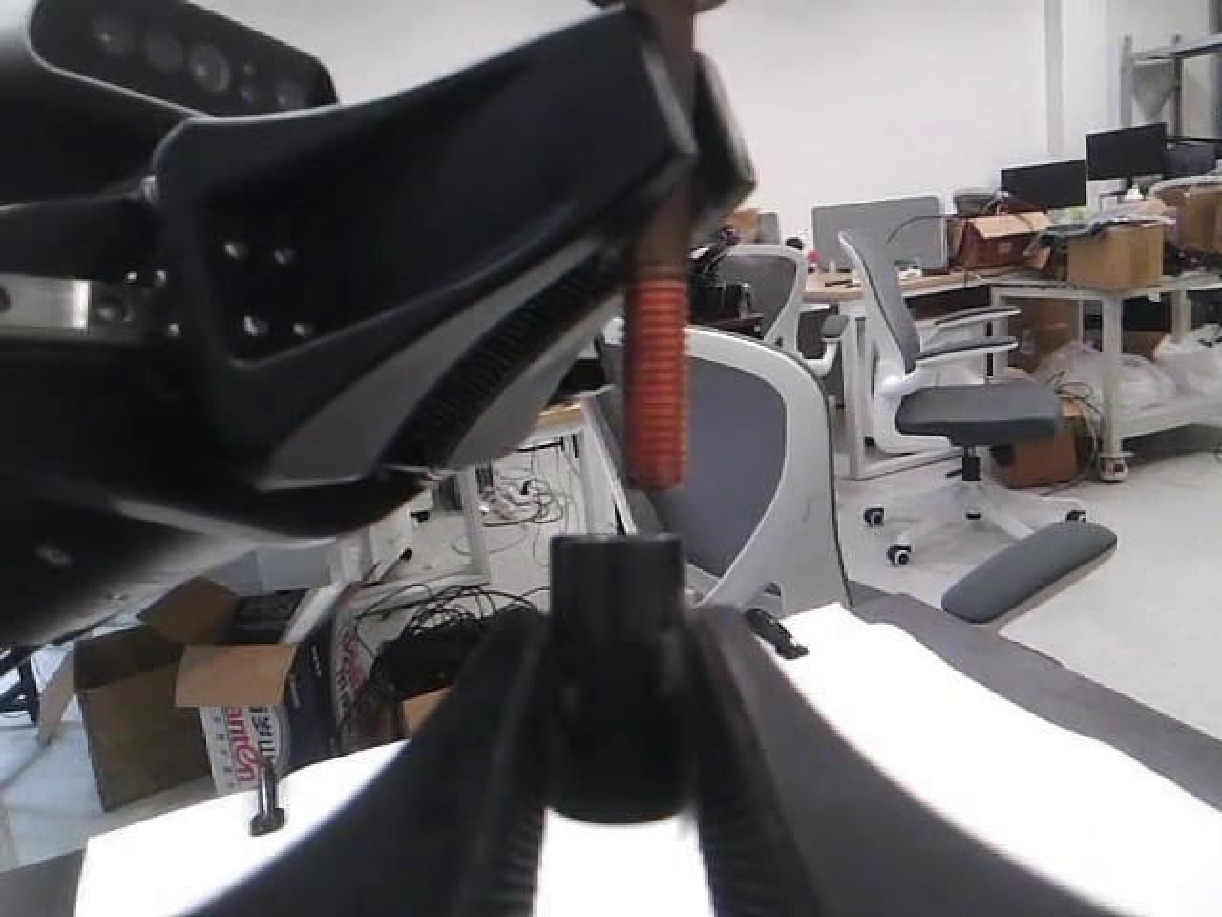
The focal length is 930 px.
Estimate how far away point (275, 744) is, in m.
1.885
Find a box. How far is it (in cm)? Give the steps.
Pixel: (1117, 258)
Edge pixels: (1116, 226), (1116, 291)
Size in the image = 291 - 226 = 65 px
Actual size ~ 20.8 cm
Distance from the camera = focal length * actual size / size in the image = 930 * 20.8 / 65 = 297.6 cm
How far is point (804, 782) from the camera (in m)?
0.077
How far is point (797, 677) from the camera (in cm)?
71.9
